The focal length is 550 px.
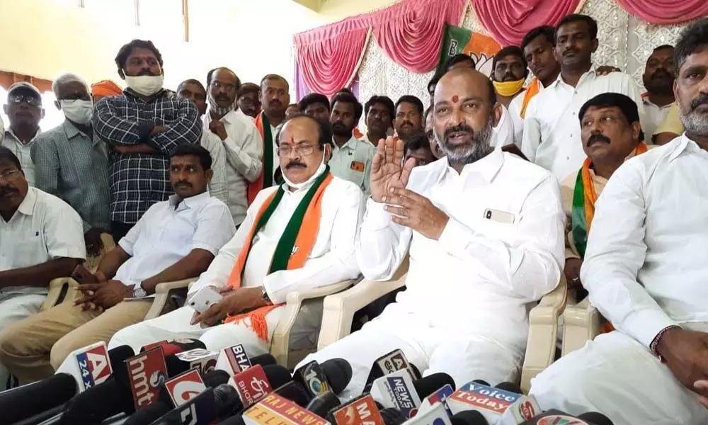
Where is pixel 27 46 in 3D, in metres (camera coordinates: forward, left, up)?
(8.10, 4.79, 2.43)

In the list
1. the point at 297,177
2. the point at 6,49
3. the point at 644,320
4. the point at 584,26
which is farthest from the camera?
the point at 6,49

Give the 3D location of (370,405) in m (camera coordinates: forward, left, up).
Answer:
(0.84, -0.03, -0.29)

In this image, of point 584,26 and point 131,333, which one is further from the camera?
point 584,26

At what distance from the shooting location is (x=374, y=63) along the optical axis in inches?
300

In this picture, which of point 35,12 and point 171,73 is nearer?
point 35,12

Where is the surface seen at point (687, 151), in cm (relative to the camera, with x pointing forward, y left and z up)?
(168, -102, 18)

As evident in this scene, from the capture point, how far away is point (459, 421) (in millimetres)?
855

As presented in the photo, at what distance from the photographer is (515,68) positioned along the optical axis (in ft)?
14.1

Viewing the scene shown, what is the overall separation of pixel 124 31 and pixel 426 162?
7934 millimetres

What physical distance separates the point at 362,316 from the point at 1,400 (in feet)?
6.96

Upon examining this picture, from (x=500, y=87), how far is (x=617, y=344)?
10.1 feet

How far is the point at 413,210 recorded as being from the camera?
188 cm

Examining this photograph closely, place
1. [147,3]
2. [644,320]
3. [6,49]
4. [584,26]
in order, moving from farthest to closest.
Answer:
1. [147,3]
2. [6,49]
3. [584,26]
4. [644,320]

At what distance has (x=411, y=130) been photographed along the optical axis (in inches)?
164

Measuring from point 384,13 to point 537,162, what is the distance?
4.63 m

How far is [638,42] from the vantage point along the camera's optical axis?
5.25 meters

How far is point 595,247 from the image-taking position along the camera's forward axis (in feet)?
5.58

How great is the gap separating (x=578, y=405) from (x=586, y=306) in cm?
48

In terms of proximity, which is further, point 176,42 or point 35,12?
point 176,42

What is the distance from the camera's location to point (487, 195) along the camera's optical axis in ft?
6.69

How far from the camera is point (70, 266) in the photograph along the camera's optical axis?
3.09 m

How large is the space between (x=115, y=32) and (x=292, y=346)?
8625mm
